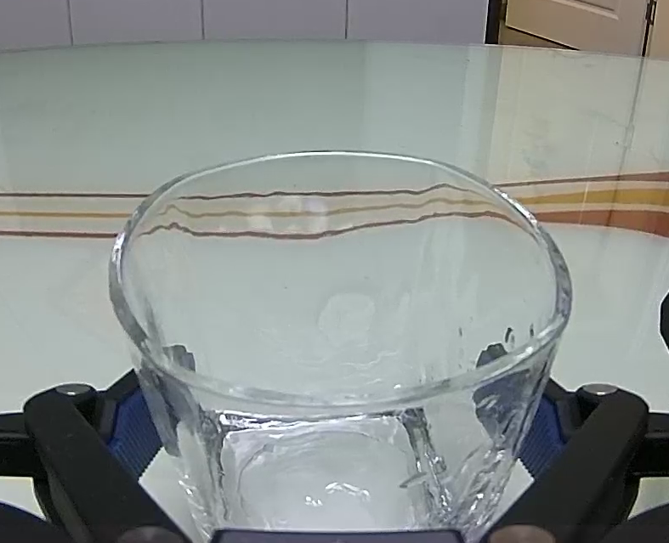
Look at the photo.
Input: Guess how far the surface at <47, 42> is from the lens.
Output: 154.8 cm
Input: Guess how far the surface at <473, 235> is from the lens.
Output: 12.8 cm
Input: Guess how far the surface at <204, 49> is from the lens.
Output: 54.9 cm
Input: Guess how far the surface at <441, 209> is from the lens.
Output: 13.2 cm
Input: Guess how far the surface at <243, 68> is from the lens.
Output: 50.0 cm
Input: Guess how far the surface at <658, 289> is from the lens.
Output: 26.0 cm
